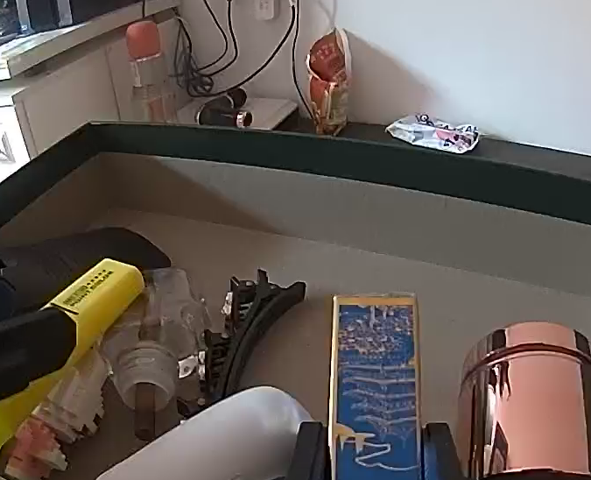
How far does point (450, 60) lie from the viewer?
108.2cm

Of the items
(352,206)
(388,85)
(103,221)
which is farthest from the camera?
(388,85)

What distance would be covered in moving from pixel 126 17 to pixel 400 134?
0.654 m

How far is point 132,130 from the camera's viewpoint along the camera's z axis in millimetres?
277

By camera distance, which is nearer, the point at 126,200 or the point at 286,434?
the point at 286,434

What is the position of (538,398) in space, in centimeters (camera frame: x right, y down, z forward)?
(6.1, 4.0, 12.2)

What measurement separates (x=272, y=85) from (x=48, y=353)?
46.89 inches

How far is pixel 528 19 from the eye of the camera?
96.6cm

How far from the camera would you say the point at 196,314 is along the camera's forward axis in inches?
7.82

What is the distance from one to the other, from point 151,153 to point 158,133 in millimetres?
13

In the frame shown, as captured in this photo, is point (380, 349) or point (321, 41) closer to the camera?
point (380, 349)

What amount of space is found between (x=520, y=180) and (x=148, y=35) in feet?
3.148

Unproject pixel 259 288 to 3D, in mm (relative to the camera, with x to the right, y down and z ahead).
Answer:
(-14, 19, 215)

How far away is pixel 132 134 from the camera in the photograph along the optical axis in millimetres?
278

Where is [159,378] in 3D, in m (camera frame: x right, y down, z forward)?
(-0.047, 0.046, 0.175)

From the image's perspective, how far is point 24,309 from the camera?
7.15 inches

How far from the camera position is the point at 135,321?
0.619 ft

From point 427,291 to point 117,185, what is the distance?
7.19 inches

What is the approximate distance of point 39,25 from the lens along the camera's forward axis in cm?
99.7

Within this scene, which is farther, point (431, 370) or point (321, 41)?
point (321, 41)

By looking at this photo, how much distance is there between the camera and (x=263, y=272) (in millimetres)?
227

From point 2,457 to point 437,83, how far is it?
113.3 cm

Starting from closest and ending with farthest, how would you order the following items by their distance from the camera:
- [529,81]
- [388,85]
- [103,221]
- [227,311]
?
1. [227,311]
2. [103,221]
3. [529,81]
4. [388,85]
